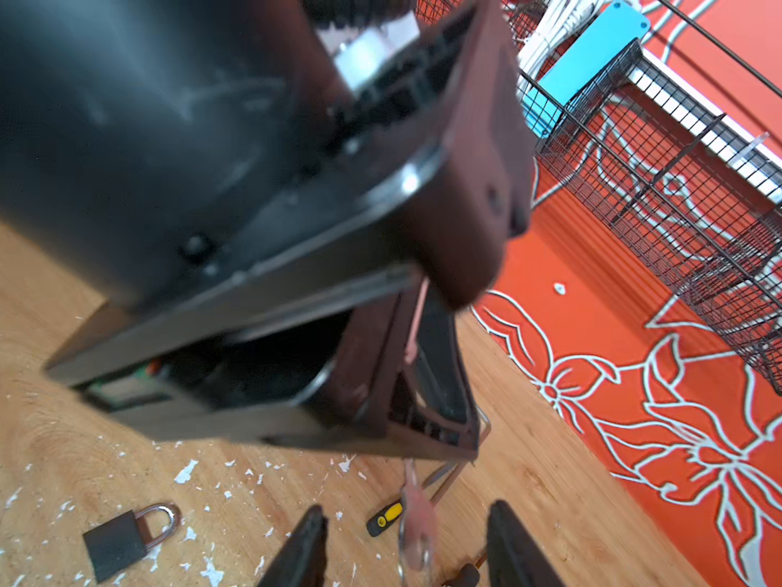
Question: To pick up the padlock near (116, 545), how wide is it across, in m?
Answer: Somewhere near 0.032 m.

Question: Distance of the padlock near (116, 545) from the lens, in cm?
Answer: Its depth is about 24.8 cm.

